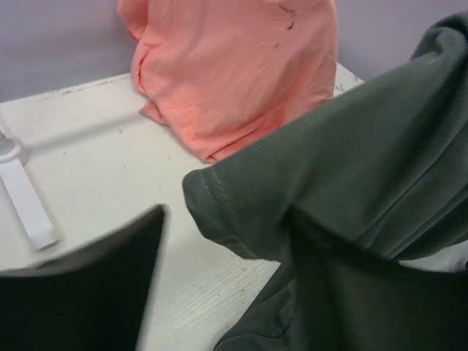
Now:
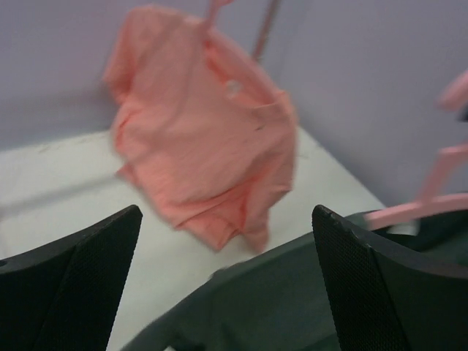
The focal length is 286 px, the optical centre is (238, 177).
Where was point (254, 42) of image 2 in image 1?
out of view
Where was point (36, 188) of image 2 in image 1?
[61, 128]
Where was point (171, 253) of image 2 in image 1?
hidden
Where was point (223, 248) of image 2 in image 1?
hidden
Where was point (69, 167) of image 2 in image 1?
[92, 108]
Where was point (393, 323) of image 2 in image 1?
on the gripper
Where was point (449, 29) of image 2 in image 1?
out of view
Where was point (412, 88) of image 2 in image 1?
out of view
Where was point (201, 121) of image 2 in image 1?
[224, 34]
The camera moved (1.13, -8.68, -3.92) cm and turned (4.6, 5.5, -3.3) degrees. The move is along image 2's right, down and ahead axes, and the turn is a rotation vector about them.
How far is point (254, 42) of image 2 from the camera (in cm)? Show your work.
Same point in image 1: out of view, so can't triangulate
Depth: about 86.4 cm
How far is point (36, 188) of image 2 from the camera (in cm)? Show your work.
Same point in image 1: (61, 128)
Lens distortion: small
Without the rotation = (61, 128) rotated by (-4.6, -5.5, 3.3) degrees = (26, 137)
Parallax in y = 137 - 188 = -51 px
Pixels from centre = 137 - 177 = -40 px
Depth = (focal length * move down - pixels from centre * move ahead) / parallax = (286 * (-8.68) - (-40) * (-3.92)) / (-51) = (-2482.48 - 156.8) / (-51) = -2639.28 / (-51) = 51.8 cm
